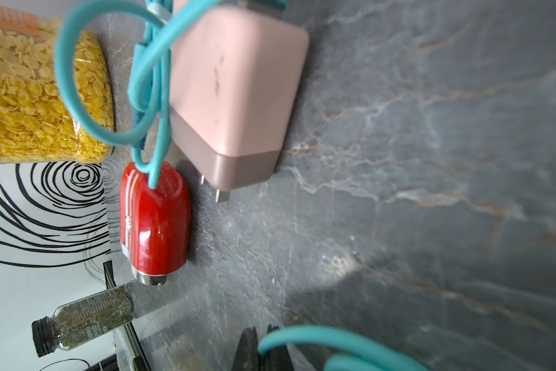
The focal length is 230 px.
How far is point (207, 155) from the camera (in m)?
0.073
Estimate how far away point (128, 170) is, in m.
0.138
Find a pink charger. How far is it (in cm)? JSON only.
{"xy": [239, 54], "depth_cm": 5.5}
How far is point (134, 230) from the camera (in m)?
0.137
